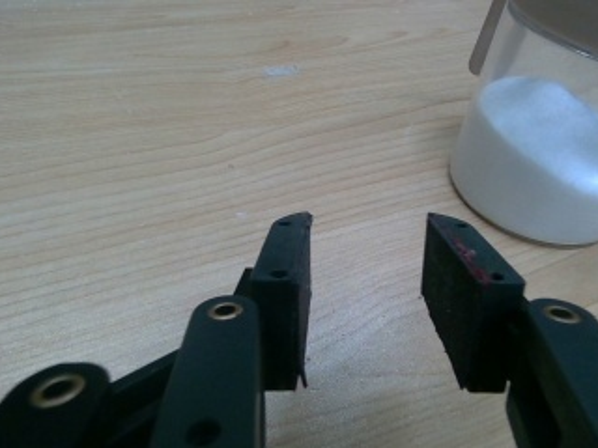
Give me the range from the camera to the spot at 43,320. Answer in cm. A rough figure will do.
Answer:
Around 13 centimeters
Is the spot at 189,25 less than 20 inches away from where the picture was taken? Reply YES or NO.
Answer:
YES
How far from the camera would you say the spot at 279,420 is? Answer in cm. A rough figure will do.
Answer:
Around 11 centimeters
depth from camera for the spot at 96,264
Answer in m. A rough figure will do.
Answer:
Around 0.15 meters
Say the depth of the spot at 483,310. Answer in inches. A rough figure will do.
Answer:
Around 3 inches
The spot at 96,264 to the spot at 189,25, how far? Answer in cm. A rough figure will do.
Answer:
Around 21 centimeters
